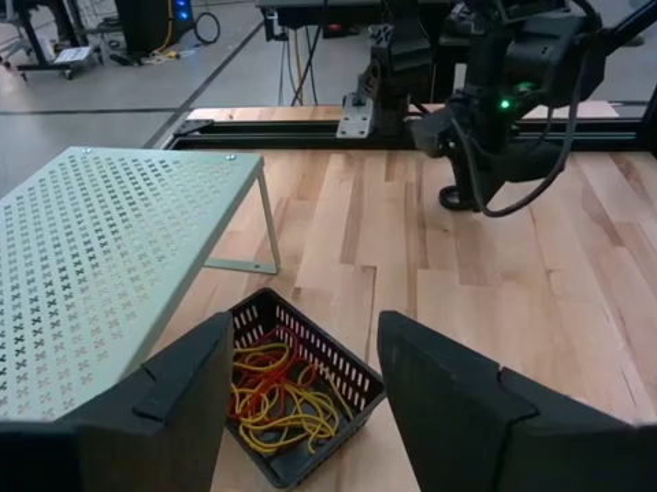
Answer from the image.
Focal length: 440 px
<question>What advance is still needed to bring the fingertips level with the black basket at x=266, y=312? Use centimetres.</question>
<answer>Still 28.8 cm.</answer>
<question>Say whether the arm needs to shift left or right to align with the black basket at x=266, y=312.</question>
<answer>Should be left.</answer>
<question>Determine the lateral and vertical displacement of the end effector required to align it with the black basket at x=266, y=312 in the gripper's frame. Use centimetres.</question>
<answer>The gripper should go 1.3 cm left and 14.9 cm down.</answer>
